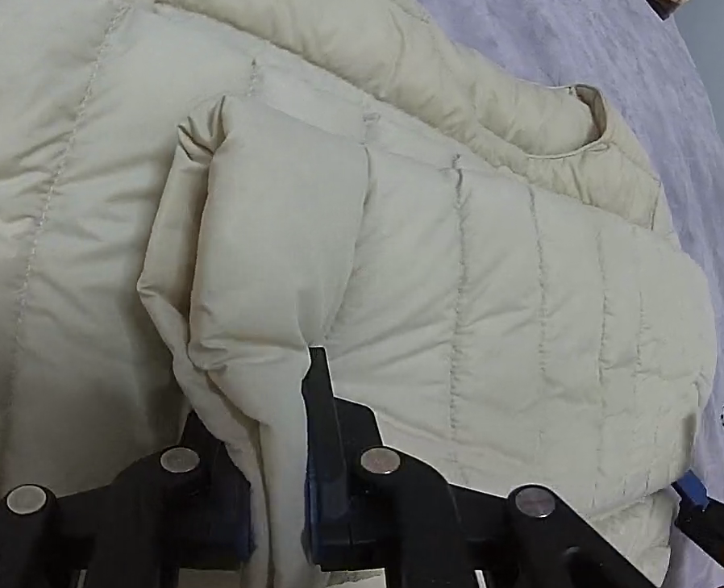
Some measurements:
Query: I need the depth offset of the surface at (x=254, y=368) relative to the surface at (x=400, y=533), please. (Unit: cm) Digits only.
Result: 2.5
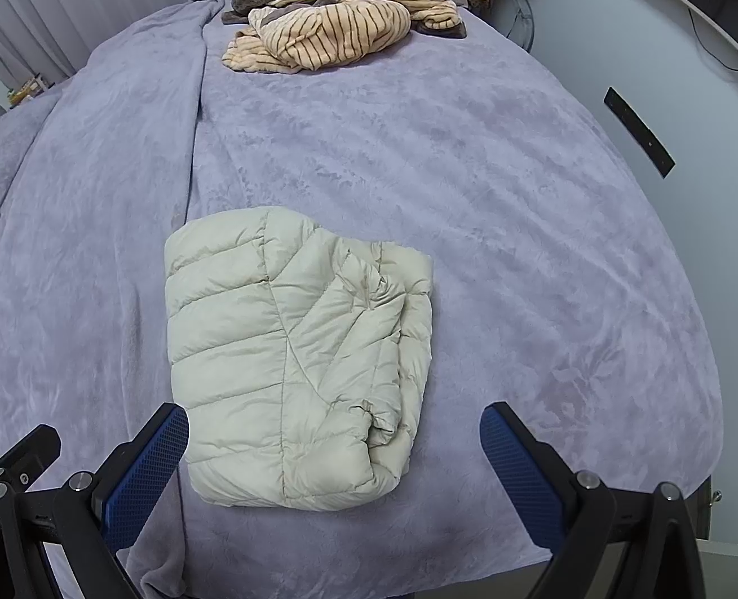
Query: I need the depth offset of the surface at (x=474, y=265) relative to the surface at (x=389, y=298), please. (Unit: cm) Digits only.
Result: 12.8
